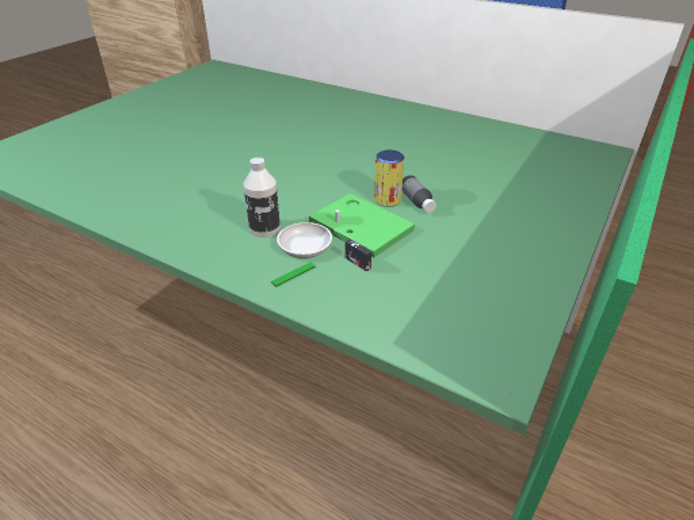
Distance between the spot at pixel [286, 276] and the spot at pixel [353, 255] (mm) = 143
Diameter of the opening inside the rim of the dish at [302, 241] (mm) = 110
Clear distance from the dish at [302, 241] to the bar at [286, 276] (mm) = 11
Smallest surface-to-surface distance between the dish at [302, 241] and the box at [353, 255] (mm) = 40
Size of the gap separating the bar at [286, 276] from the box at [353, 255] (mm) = 67
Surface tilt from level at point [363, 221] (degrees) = 0
